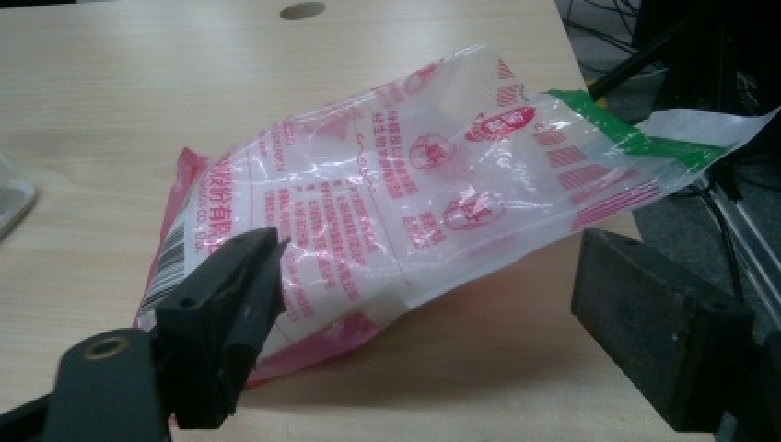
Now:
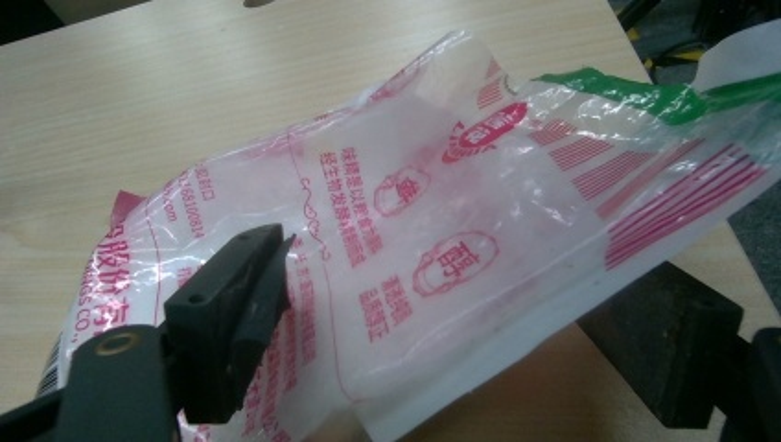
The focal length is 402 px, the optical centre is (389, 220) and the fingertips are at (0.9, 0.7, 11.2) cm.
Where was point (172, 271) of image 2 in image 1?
[260, 192]
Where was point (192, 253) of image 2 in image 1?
[275, 180]
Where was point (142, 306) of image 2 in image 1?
[241, 213]
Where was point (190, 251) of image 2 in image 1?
[273, 179]
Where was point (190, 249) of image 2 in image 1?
[273, 178]
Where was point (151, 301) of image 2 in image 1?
[247, 210]
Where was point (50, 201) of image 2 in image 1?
[96, 150]
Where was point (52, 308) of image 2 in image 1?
[106, 233]
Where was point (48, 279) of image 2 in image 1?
[100, 211]
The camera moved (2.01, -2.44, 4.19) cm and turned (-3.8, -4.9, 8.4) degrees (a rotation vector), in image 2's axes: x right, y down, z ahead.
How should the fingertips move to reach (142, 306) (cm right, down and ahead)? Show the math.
In image 1: (241, 213)
Lens distortion: small
Without the rotation = (241, 213) rotated by (3.8, 4.9, -8.4) degrees = (277, 206)
Disparity in x = 277 - 142 = 135 px
Pixels from centre = 277 - 389 = -112 px
Depth = (focal length × move right - pixels from centre × move ahead) / disparity = (402 × 2.01 - (-112) × 4.19) / 135 = (808.02 - (-469.28)) / 135 = 1277.3 / 135 = 9.5 cm
Right of the camera = (x - centre x) × depth / focal length = (142 - 389) × 9.5 / 402 = -5.8 cm
Down from the camera = (y - centre y) × depth / focal length = (306 - 220) × 9.5 / 402 = 2.0 cm
From the fingertips = (right, down, depth) - fingertips = (-5.8, 2.0, 9.5) - (0.9, 0.7, 11.2) = (-6.7, 1.3, -1.7) cm
Would closing now pinch that exact spot? no
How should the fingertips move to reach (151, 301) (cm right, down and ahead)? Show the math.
In image 1: (247, 210)
Lens distortion: small
Without the rotation = (247, 210) rotated by (3.8, 4.9, -8.4) degrees = (282, 202)
Disparity in x = 282 - 151 = 131 px
Pixels from centre = 282 - 389 = -107 px
Depth = (focal length × move right - pixels from centre × move ahead) / disparity = (402 × 2.01 - (-107) × 4.19) / 131 = (808.02 - (-448.33)) / 131 = 1256.35 / 131 = 9.6 cm
Right of the camera = (x - centre x) × depth / focal length = (151 - 389) × 9.6 / 402 = -5.7 cm
Down from the camera = (y - centre y) × depth / focal length = (301 - 220) × 9.6 / 402 = 1.9 cm
From the fingertips = (right, down, depth) - fingertips = (-5.7, 1.9, 9.6) - (0.9, 0.7, 11.2) = (-6.6, 1.2, -1.6) cm
Would closing now pinch that exact spot? no
